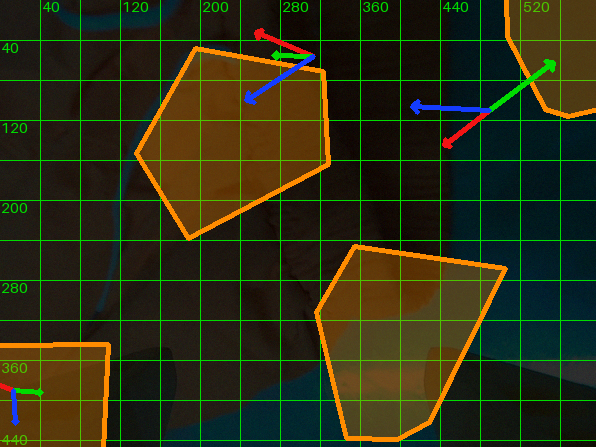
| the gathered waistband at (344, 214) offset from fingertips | Right: 1.5 cm, then up: 2.3 cm, then forward: 4.3 cm. |
